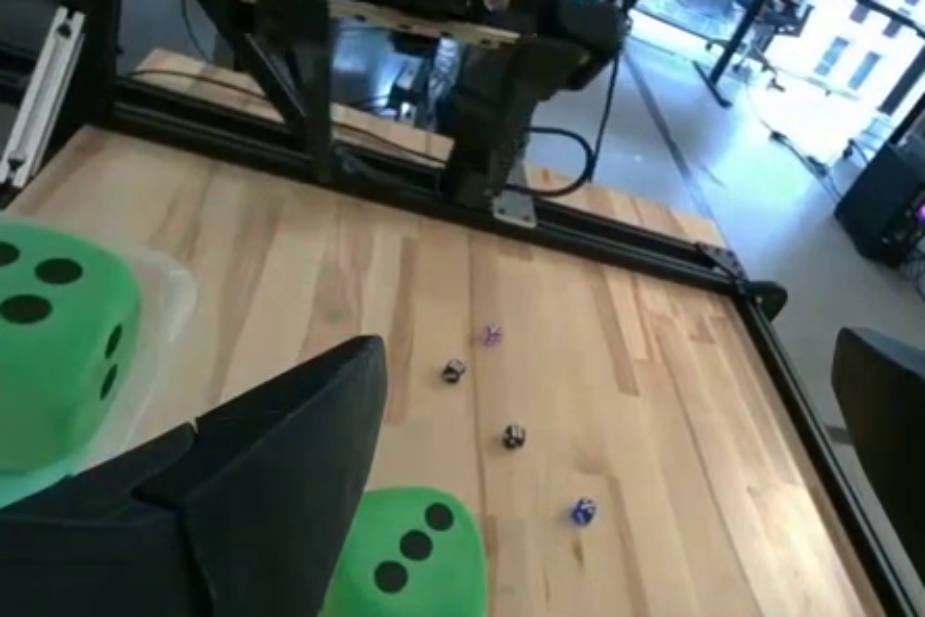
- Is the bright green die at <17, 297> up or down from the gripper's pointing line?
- Down
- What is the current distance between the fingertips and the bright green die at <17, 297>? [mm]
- About 286 mm
